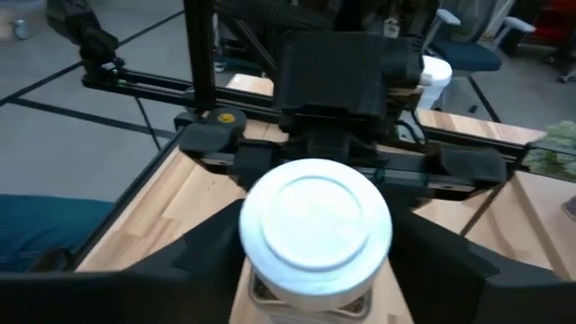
Query: Between point column 175, row 31 and point column 389, row 255, which is nearer the lens?
Result: Point column 389, row 255
Query: Point column 485, row 153 and point column 443, row 49: which is further from the camera?
Result: Point column 443, row 49
Query: Point column 151, row 66 or point column 381, row 85, which one's closer?
Result: Point column 381, row 85
Query: Is point column 352, row 271 in excess of 0.04m from the lens? Write 1 for yes and 0 for no.
Result: 1
Query: How far from point column 175, row 31 is point column 151, row 66? Give it in meters.
Result: 0.887m
